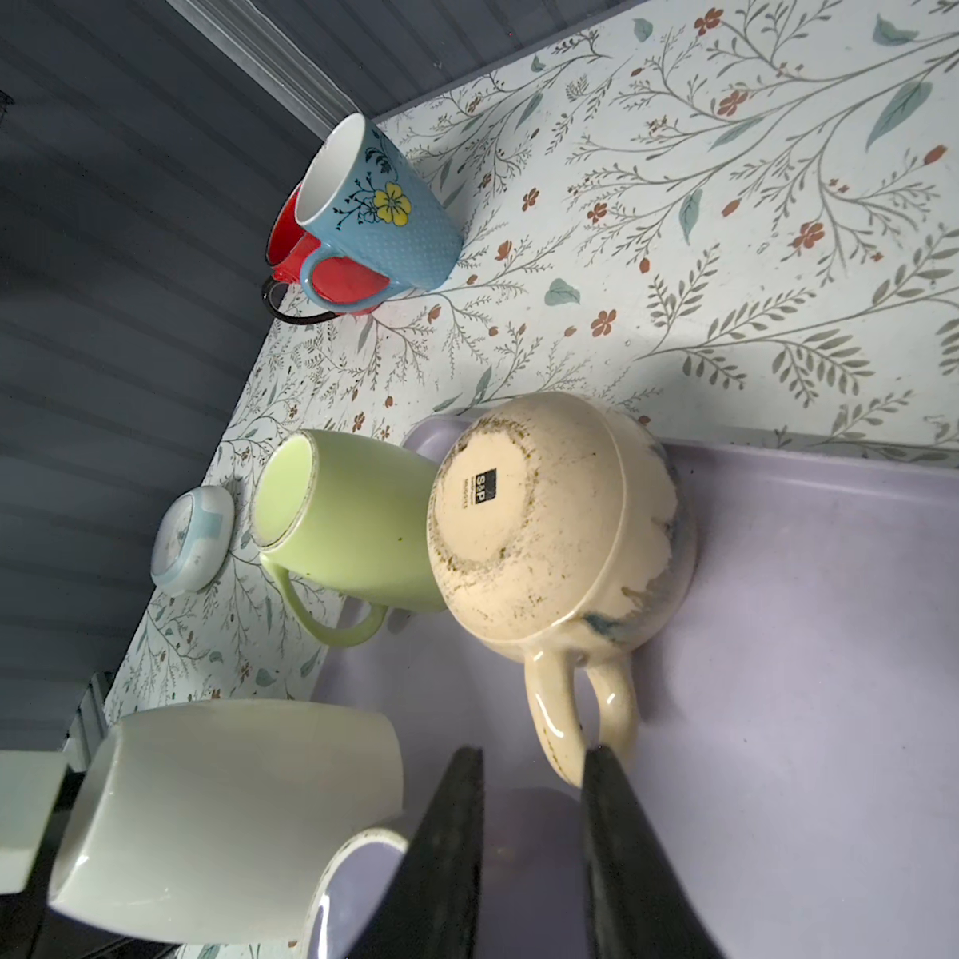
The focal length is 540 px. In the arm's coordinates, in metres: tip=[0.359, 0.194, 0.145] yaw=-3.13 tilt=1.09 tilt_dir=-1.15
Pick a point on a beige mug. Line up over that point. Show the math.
Beige mug: at (542, 532)
Spot straight below the gripper: (756, 770)
Error right in the picture ≈ -0.029 m
Error up in the picture ≈ 0.062 m
Picture right, in the arm's axes = (cos(yaw), sin(yaw)) = (cos(-3.13), sin(-3.13)) = (-1.000, -0.012)
Picture up, in the arm's axes = (-sin(yaw), cos(yaw)) = (0.012, -1.000)
Move = error right × picture right + error up × picture up = -0.029 × (-1.000, -0.012) + 0.062 × (0.012, -1.000) = (0.030, -0.062) m
Target = tip + move = (0.359, 0.194) + (0.030, -0.062) = (0.389, 0.132) m
Length of the move = √(0.030² + (-0.062)²) = 0.069 m
Lined up to begin with (within 0.02 m)? 0.069 ≥ 0.02, so no
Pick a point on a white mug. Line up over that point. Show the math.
White mug: at (226, 813)
Spot straight below the gripper: (756, 770)
Error right in the picture ≈ -0.172 m
Error up in the picture ≈ -0.013 m
Picture right, in the arm's axes = (cos(yaw), sin(yaw)) = (cos(-3.13), sin(-3.13)) = (-1.000, -0.012)
Picture up, in the arm's axes = (-sin(yaw), cos(yaw)) = (0.012, -1.000)
Move = error right × picture right + error up × picture up = -0.172 × (-1.000, -0.012) + (-0.013) × (0.012, -1.000) = (0.172, 0.015) m
Target = tip + move = (0.359, 0.194) + (0.172, 0.015) = (0.531, 0.209) m
Length of the move = √(0.172² + 0.015²) = 0.173 m
Lined up to begin with (within 0.02 m)? 0.173 ≥ 0.02, so no
